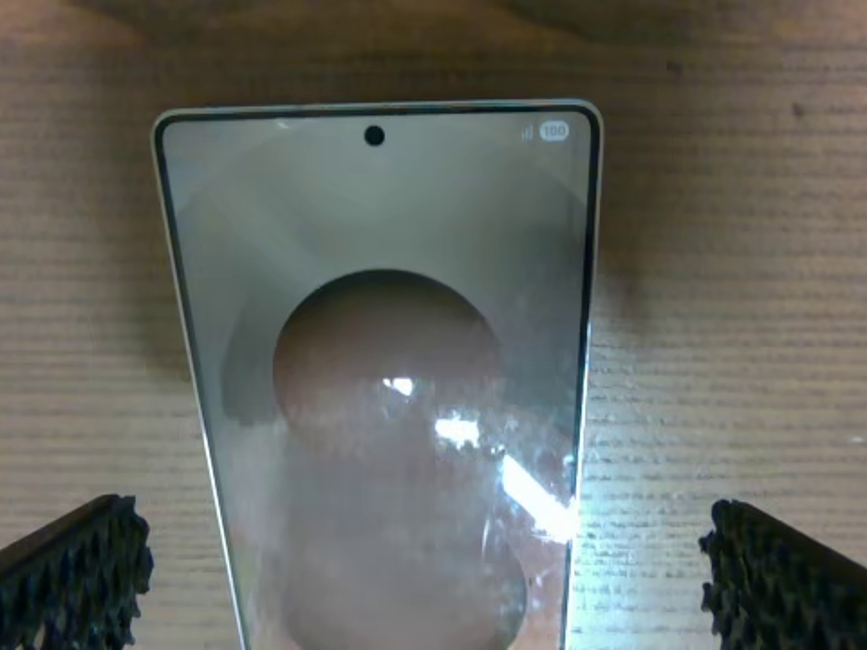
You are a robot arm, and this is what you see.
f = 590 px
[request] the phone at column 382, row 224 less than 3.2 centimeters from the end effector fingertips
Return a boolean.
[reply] False
